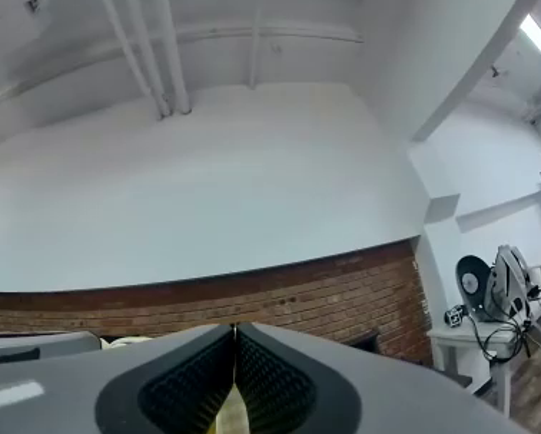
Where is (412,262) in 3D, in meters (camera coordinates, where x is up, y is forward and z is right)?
(-0.365, 1.618, 1.163)

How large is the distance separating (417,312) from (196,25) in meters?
2.865

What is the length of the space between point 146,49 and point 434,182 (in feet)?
7.334

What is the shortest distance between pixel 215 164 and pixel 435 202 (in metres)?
1.655

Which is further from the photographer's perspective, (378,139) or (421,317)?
(378,139)

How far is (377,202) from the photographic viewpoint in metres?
1.597

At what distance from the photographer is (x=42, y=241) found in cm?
107.9

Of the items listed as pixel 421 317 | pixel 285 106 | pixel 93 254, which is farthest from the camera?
pixel 285 106

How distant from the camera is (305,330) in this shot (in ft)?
4.364

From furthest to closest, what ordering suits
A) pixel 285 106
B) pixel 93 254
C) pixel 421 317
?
1. pixel 285 106
2. pixel 421 317
3. pixel 93 254

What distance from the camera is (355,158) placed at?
1.719 metres

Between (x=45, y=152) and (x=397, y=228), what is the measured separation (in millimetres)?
3094

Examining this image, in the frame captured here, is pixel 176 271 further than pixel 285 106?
No

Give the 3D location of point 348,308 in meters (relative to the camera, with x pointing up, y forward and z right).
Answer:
(-0.629, 1.421, 0.551)

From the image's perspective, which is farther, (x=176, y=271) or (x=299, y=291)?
(x=299, y=291)

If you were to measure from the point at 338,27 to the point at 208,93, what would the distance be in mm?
1373

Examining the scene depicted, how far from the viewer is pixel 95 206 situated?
1.245m

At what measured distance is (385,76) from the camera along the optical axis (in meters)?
1.621

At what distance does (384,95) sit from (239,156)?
1.412m

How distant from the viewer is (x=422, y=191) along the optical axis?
146.7 cm

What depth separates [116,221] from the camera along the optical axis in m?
1.241

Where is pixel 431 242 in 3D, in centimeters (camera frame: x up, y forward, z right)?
(-19.0, 148.1, 122.7)

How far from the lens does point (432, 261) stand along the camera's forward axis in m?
1.464
